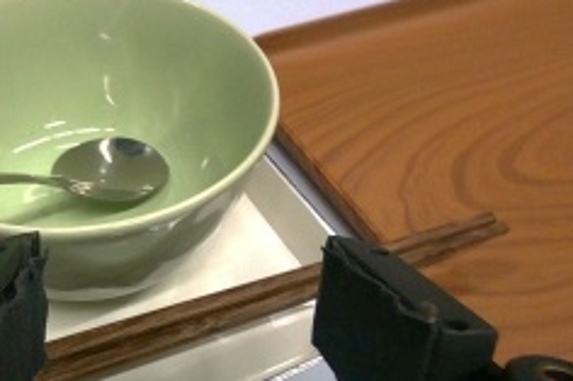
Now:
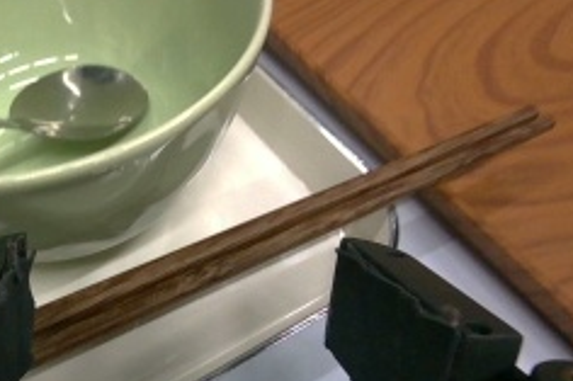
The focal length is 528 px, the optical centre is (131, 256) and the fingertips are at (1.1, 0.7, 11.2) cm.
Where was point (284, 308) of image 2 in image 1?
[269, 361]
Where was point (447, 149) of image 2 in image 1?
[417, 241]
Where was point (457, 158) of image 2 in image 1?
[424, 250]
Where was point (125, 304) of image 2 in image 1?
[134, 343]
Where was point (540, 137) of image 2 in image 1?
[496, 239]
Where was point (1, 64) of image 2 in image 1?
[47, 129]
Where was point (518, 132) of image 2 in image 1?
[477, 233]
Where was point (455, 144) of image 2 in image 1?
[423, 237]
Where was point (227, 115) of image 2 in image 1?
[236, 194]
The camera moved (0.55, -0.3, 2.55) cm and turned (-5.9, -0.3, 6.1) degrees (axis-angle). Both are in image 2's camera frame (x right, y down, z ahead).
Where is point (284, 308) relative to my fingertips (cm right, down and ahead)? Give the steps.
Same point in image 1: (269, 361)
Lens distortion: small
With the camera's turn undone = (269, 361) rotated by (5.9, 0.3, -6.1) degrees = (277, 291)
Shift in y = 291 - 308 = -17 px
Pixels from centre = 291 - 256 = 35 px
Depth = (focal length × move down - pixels from centre × move ahead) / shift = (528 × (-0.3) - 35 × 2.55) / (-17) = (-158.4 - 89.25) / (-17) = -247.65 / (-17) = 14.6 cm
Right of the camera = (x - centre x) × depth / focal length = (284 - 131) × 14.6 / 528 = 4.2 cm
Down from the camera = (y - centre y) × depth / focal length = (308 - 256) × 14.6 / 528 = 1.4 cm
Offset = (right, down, depth) - fingertips = (4.2, 1.4, 14.6) - (1.1, 0.7, 11.2) = (3.1, 0.7, 3.4) cm
Between the fingers? no
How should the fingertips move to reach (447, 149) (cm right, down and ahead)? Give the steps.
Same point in image 1: (417, 241)
Lens distortion: small
With the camera's turn undone = (417, 241) rotated by (5.9, 0.3, -6.1) degrees = (418, 155)
Shift in x = 418 - 447 = -29 px
Pixels from centre = 418 - 131 = 287 px
Depth = (focal length × move right - pixels from centre × move ahead) / shift = (528 × 0.55 - 287 × 2.55) / (-29) = (290.4 - 731.85) / (-29) = -441.45 / (-29) = 15.2 cm
Right of the camera = (x - centre x) × depth / focal length = (447 - 131) × 15.2 / 528 = 9.1 cm
Down from the camera = (y - centre y) × depth / focal length = (149 - 256) × 15.2 / 528 = -3.1 cm
Offset = (right, down, depth) - fingertips = (9.1, -3.1, 15.2) - (1.1, 0.7, 11.2) = (8.0, -3.8, 4.0) cm
Between the fingers? no
